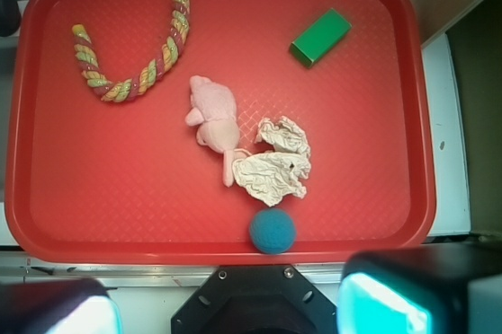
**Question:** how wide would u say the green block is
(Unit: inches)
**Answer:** 1.2 inches

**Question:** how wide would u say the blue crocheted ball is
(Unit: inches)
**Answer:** 1.6 inches

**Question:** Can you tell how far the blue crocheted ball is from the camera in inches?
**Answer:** 10.3 inches

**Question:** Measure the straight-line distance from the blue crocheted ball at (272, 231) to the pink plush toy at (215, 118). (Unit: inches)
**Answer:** 4.5 inches

